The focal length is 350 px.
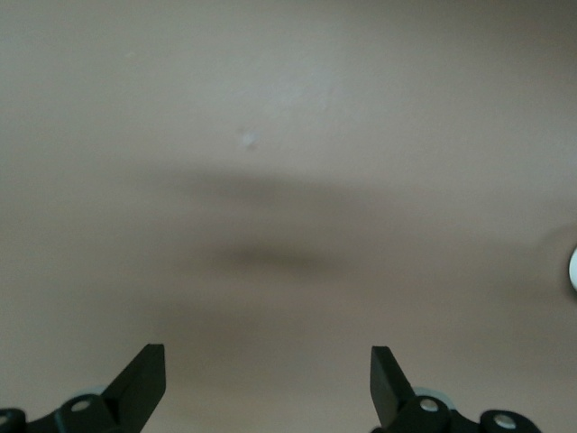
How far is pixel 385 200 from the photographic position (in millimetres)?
454

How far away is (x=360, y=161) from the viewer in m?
0.44

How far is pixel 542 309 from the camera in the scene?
504 mm

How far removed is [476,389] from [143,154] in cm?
59.2

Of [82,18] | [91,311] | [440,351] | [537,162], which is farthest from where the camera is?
[440,351]

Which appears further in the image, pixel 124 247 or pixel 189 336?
pixel 189 336

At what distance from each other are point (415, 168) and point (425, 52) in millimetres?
135

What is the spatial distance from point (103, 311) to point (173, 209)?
18.4 centimetres

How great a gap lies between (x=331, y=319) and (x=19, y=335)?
44.4 centimetres

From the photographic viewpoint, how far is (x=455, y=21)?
0.40 m

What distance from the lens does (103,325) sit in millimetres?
491

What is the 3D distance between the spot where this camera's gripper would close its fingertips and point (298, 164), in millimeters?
305

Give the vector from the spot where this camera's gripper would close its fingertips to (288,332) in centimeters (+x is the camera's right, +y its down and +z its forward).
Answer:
(0.7, 9.9, 33.7)

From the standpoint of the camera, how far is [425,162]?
0.44 m

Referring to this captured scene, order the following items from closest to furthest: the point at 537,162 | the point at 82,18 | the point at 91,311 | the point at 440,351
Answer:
the point at 82,18 → the point at 537,162 → the point at 91,311 → the point at 440,351

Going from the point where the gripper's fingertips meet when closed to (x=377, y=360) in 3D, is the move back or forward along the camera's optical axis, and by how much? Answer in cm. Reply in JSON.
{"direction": "back", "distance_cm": 2.8}

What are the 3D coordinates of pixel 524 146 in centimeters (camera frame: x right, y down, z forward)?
(29.5, -9.4, 43.9)

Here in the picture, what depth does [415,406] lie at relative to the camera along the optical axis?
0.342 ft

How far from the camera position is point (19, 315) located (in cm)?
48.4

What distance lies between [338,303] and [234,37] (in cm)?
36.4

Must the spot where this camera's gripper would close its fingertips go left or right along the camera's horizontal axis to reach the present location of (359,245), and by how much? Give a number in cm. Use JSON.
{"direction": "right", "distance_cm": 10.1}

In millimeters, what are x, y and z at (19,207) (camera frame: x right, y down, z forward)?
(-348, -17, 443)

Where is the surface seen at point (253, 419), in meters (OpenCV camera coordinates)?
(-0.059, 0.312, 0.542)

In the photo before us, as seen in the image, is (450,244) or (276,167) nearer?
(276,167)

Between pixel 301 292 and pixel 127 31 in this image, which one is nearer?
pixel 127 31

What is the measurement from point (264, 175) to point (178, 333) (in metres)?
0.26

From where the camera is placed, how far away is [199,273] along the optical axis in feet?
1.55
